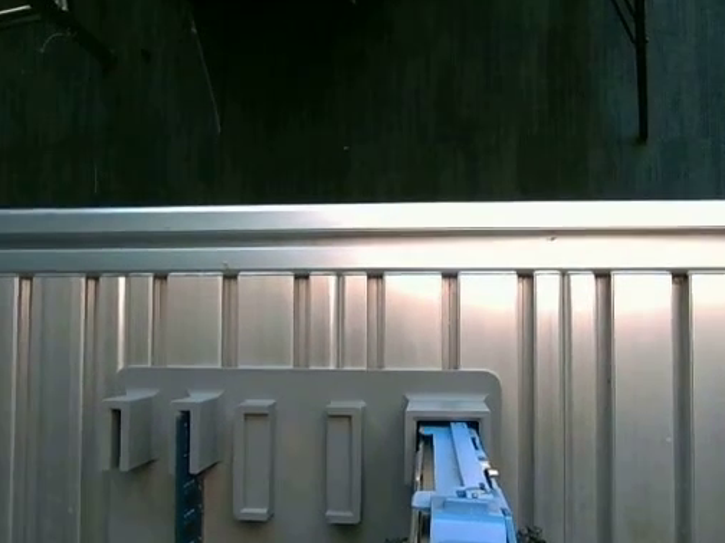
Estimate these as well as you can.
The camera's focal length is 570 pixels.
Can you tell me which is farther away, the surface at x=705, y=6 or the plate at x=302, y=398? surface at x=705, y=6
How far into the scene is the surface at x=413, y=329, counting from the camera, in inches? 11.6
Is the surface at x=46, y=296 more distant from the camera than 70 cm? No
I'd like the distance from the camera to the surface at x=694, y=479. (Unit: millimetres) 273
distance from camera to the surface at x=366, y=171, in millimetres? 1107
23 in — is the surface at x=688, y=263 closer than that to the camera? Yes
